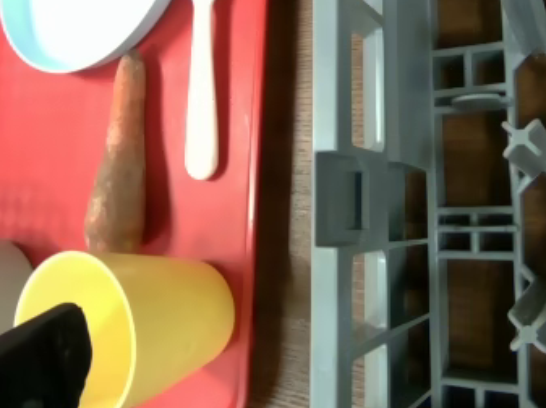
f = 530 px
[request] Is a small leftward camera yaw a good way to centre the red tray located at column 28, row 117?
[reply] Yes
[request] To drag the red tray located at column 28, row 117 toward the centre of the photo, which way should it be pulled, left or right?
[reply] Right
